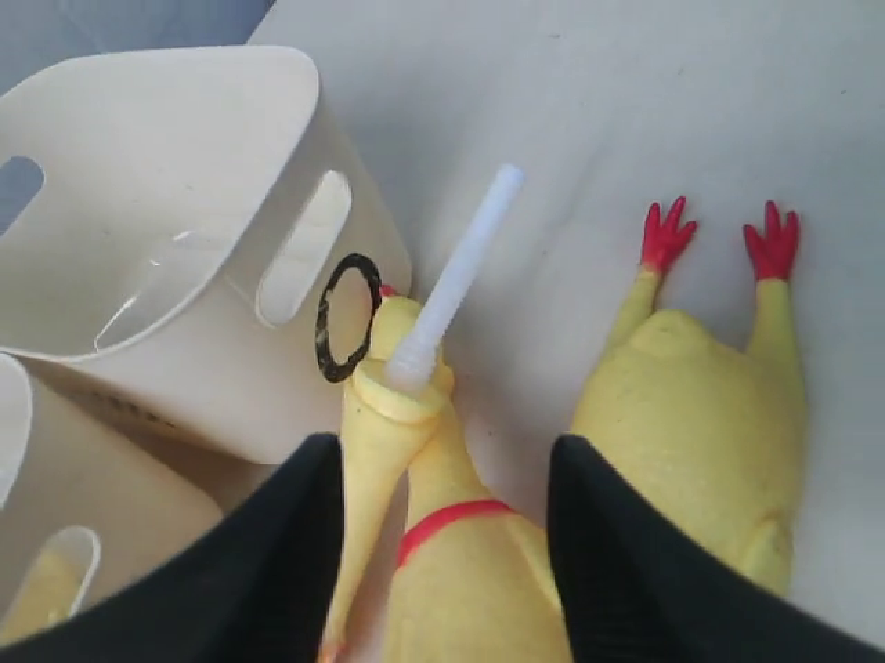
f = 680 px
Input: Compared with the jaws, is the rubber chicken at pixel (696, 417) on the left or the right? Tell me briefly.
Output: Easy: right.
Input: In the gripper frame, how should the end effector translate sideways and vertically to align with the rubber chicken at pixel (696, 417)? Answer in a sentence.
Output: Shift 8.6 cm to the right and 4.8 cm down.
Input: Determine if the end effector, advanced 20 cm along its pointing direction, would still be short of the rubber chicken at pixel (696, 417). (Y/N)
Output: N.
